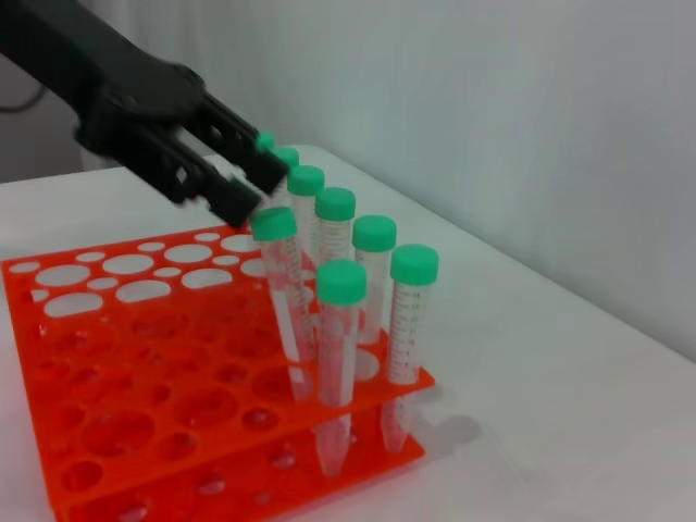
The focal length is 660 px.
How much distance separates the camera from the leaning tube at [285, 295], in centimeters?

around 34.4 centimeters

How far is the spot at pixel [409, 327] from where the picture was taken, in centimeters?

around 31.9 centimeters

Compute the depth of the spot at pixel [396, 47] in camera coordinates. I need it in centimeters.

around 66.2 centimeters

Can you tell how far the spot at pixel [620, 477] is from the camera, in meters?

around 0.374 meters

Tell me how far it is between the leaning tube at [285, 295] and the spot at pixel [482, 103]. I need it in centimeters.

around 32.8 centimeters

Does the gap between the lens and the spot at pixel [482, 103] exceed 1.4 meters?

no

